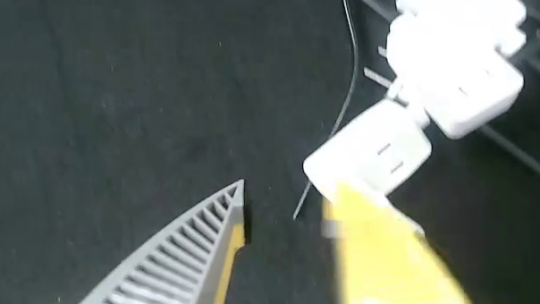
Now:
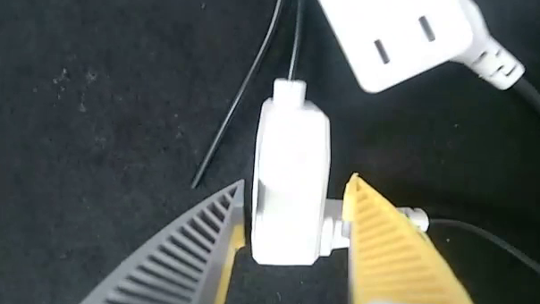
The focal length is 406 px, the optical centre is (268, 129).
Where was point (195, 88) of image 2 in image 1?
[245, 121]
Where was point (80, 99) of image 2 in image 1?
[168, 127]
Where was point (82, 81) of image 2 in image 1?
[172, 115]
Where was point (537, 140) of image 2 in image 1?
[499, 168]
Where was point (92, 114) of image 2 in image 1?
[174, 137]
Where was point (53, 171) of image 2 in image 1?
[137, 177]
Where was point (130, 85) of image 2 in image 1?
[202, 118]
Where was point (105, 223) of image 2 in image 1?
[165, 221]
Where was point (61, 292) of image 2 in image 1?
hidden
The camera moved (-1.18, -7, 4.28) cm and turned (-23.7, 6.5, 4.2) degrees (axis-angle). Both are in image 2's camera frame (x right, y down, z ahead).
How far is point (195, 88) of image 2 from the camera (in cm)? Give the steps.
Same point in image 1: (245, 121)
Lens distortion: small
Without the rotation = (245, 121) rotated by (23.7, -6.5, -4.2) degrees = (186, -56)
Parallax in y = -56 - 88 = -144 px
Pixels from centre = -56 - 129 = -185 px
Depth = (focal length * move down - pixels from centre * move ahead) / parallax = (406 * (-7) - (-185) * 4.28) / (-144) = (-2842 - (-791.8)) / (-144) = -2050.2 / (-144) = 14.2 cm
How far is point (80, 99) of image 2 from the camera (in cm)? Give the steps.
Same point in image 1: (168, 127)
Lens distortion: small
Without the rotation = (168, 127) rotated by (23.7, -6.5, -4.2) degrees = (98, -45)
Parallax in y = -45 - 99 = -144 px
Pixels from centre = -45 - 129 = -174 px
Depth = (focal length * move down - pixels from centre * move ahead) / parallax = (406 * (-7) - (-174) * 4.28) / (-144) = (-2842 - (-744.72)) / (-144) = -2097.28 / (-144) = 14.6 cm
